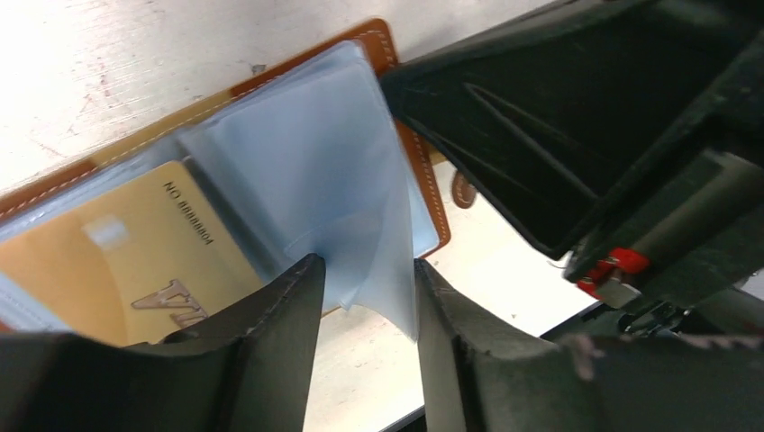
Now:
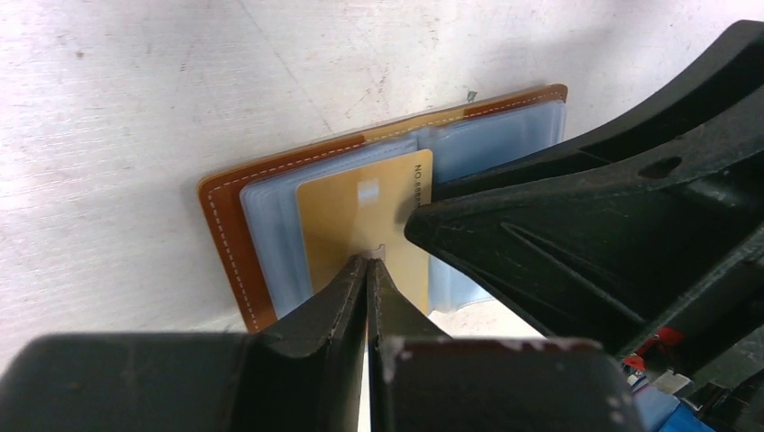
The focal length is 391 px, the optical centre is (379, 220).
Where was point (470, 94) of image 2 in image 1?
[256, 68]
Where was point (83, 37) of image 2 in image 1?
out of view
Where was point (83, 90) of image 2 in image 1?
out of view
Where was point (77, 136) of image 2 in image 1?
out of view
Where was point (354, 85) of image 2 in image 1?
[63, 95]
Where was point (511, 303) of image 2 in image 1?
moved
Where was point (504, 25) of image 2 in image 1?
out of view
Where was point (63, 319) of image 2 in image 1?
out of view
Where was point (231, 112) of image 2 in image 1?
out of view
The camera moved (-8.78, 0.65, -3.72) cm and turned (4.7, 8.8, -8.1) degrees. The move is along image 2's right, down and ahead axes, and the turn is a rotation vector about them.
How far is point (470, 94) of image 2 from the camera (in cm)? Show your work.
Same point in image 1: (256, 68)
Lens distortion: small
Corrected for the turn = (256, 68) rotated by (-4.7, -8.8, 8.1) degrees = (213, 76)
Shift in x = 213 - 470 = -257 px
Pixels from centre = 213 - 379 = -166 px
Depth = (focal length * move right - pixels from centre * move ahead) / shift = (391 * (-8.78) - (-166) * (-3.72)) / (-257) = (-3432.98 - 617.52) / (-257) = -4050.5 / (-257) = 15.8 cm
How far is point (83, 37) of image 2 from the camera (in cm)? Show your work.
Same point in image 1: out of view, so can't triangulate
Estimated depth ≈ 9.2 cm
